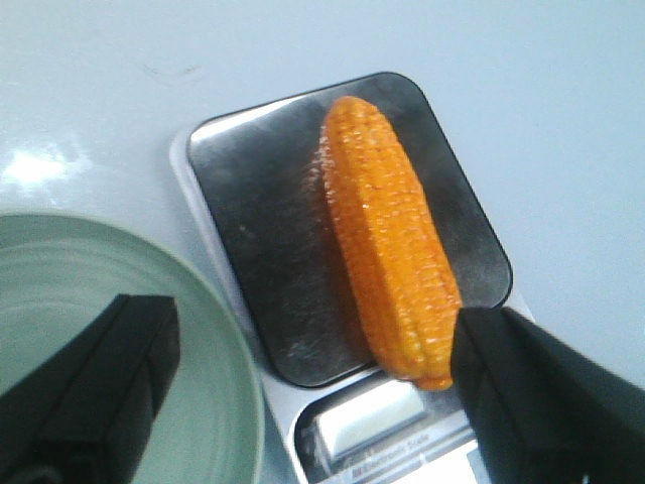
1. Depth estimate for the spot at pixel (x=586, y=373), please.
Around 8 cm.
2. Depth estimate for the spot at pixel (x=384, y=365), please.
Around 21 cm.
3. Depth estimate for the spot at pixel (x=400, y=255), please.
Around 21 cm.
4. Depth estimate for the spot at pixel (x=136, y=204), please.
Around 26 cm.
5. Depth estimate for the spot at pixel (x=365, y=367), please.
Around 23 cm.
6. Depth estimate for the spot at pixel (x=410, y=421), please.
Around 24 cm.
